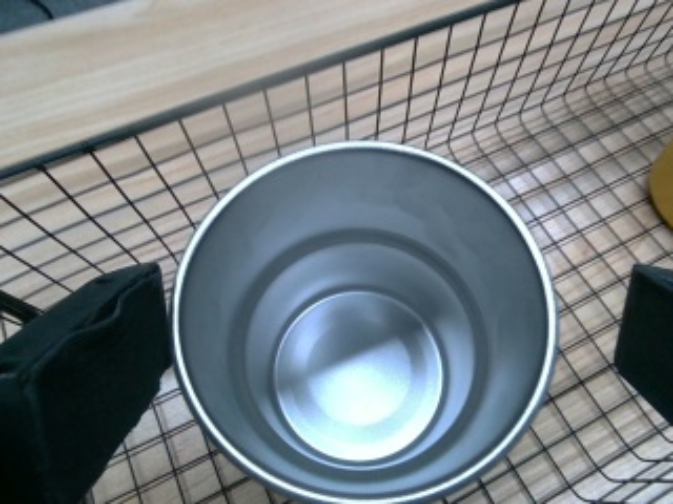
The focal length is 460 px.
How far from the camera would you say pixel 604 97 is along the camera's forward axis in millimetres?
225

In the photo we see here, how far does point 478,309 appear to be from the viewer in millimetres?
133

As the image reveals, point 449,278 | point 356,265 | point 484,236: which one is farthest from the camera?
point 356,265

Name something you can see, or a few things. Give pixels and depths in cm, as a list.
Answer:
- steel cup (362, 320): 17.6 cm

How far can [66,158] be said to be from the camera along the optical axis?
0.406 feet

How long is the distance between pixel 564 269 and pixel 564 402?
53mm

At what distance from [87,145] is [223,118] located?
0.107 metres

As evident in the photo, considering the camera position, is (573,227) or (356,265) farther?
(573,227)

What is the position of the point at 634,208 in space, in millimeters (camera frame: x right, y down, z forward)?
(131, -19, 197)

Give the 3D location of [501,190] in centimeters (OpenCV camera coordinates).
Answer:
(7.4, -2.8, 20.1)

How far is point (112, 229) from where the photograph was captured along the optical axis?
199mm

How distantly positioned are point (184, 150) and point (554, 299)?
18.0 centimetres

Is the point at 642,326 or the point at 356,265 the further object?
the point at 356,265

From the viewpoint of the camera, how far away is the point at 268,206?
11.8 centimetres

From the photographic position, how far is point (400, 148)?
11.0cm

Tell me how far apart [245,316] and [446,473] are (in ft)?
0.243

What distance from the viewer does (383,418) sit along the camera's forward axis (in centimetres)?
16.1

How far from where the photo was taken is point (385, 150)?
111 millimetres
